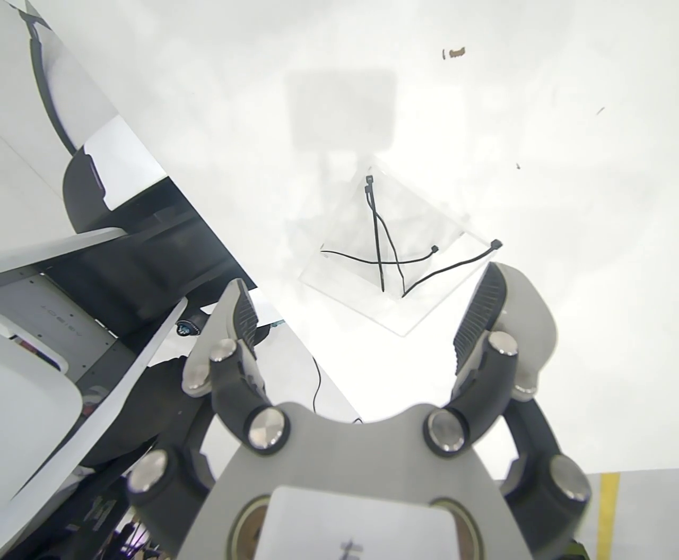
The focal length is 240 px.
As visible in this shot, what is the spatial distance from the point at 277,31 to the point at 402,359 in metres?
0.283

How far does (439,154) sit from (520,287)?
0.106 meters

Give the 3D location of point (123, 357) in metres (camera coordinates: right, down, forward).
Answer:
(-0.468, 0.190, 0.469)

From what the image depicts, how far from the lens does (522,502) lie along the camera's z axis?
5.7 cm

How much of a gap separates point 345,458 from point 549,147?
0.194m

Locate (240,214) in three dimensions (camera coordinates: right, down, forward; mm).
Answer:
(-98, -39, 193)

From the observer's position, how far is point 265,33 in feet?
0.445

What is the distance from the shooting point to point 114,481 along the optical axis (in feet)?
2.382

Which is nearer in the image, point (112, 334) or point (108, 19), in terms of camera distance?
point (108, 19)

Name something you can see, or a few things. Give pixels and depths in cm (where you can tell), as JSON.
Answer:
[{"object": "clear sheet", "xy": [429, 222]}, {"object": "zip ties", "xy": [377, 238]}, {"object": "white table", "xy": [213, 79], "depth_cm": 14.9}]

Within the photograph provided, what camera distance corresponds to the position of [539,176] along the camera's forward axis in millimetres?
157

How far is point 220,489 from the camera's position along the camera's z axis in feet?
0.162

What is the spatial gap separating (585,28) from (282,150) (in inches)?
7.15

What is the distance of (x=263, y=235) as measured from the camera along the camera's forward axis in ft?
0.656

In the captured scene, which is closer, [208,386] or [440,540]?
[440,540]

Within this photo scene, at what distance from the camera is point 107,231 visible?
1.565 feet

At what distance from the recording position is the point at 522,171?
0.513 feet

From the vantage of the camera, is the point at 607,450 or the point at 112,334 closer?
the point at 607,450
